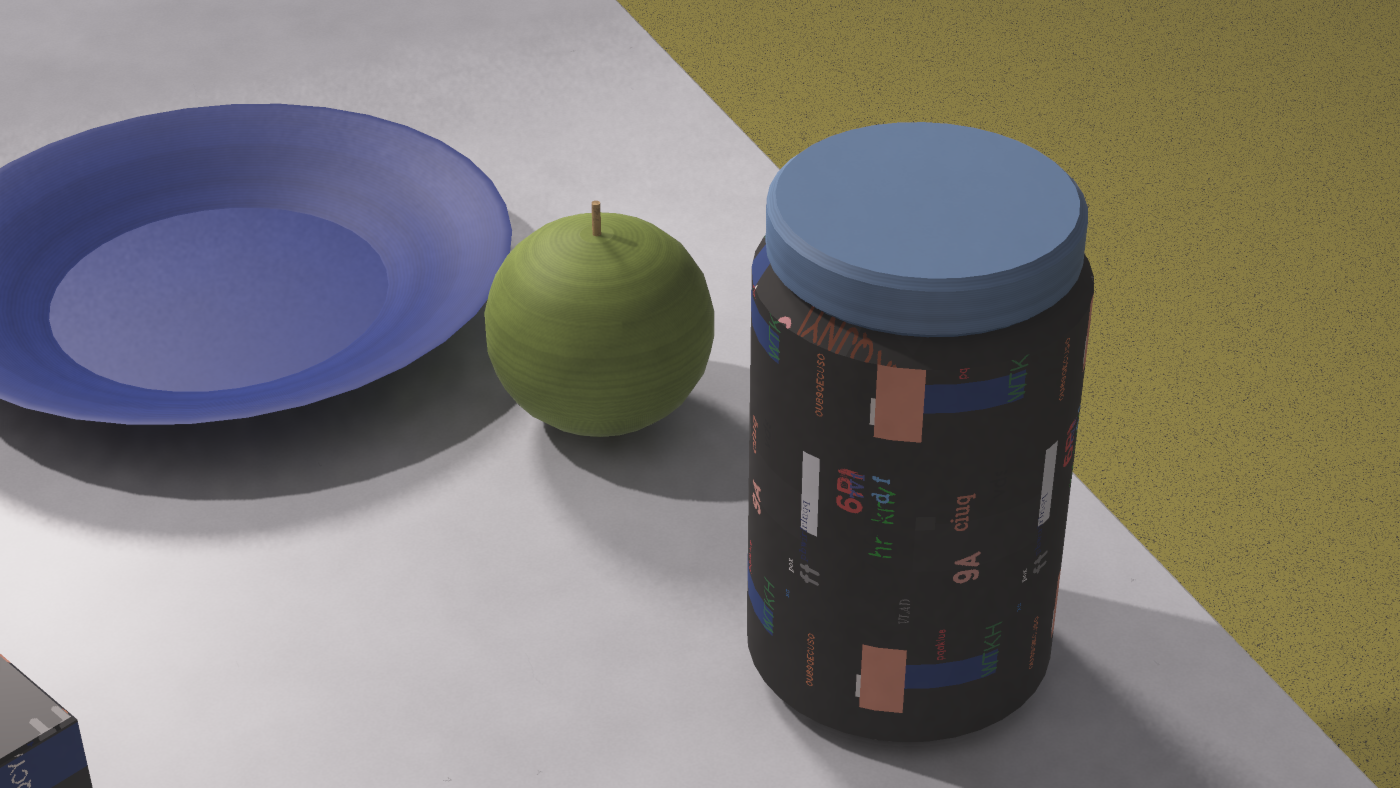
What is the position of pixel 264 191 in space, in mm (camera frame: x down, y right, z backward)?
(-68, -146, -758)

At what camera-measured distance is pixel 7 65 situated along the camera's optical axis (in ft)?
2.777

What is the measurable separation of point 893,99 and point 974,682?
183.1 cm

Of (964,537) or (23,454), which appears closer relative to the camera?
(964,537)

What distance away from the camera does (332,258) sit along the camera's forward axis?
2.392 feet

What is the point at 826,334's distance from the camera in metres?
0.490

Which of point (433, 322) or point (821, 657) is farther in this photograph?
point (433, 322)

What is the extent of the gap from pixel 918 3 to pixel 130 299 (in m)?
1.890

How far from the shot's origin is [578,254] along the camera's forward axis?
0.626m

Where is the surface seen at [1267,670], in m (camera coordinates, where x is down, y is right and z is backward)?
(0.200, 0.410, -1.630)

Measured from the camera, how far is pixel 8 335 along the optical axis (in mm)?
683

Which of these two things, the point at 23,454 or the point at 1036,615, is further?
the point at 23,454

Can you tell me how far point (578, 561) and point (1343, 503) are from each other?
1.294 metres

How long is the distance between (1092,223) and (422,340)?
5.050ft

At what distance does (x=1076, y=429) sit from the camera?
1.728 ft

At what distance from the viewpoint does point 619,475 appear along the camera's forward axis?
64.3cm

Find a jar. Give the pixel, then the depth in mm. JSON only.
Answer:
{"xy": [913, 426], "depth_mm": 492}

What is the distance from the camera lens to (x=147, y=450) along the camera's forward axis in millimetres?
653
